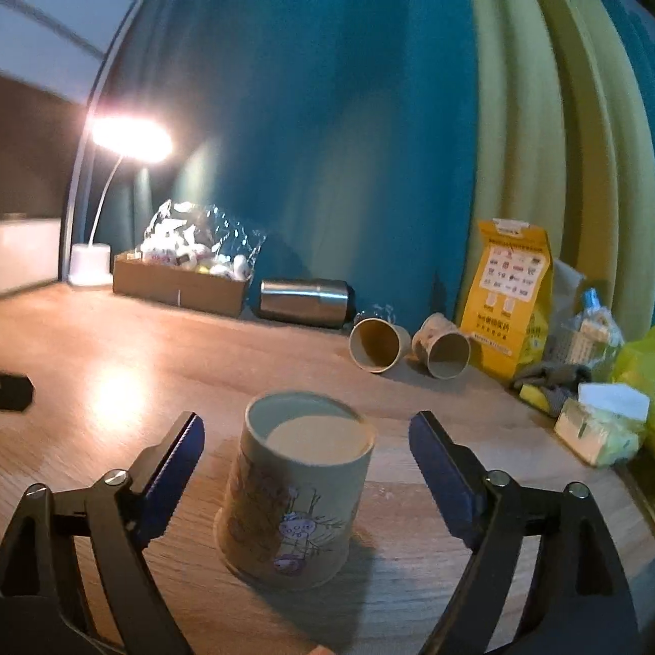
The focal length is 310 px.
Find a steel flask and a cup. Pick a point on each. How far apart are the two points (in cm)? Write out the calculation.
Steel flask: at (305, 302), depth ~ 53.4 cm
Cup: at (296, 499), depth ~ 10.0 cm
Difference in the image plane ~ 11.0 cm
Depth difference = 53.4 - 10.0 = 43.4 cm
Distance = sqrt(difference in the image plane**2 + depth difference**2) = sqrt(11.0**2 + 43.4**2) = 44.8 cm
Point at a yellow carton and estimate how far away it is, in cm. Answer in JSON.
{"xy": [508, 297], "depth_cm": 43.4}
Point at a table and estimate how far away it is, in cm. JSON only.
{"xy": [119, 373], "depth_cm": 26.2}
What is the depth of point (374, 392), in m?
0.35
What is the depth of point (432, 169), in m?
0.54
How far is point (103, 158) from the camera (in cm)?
47.1
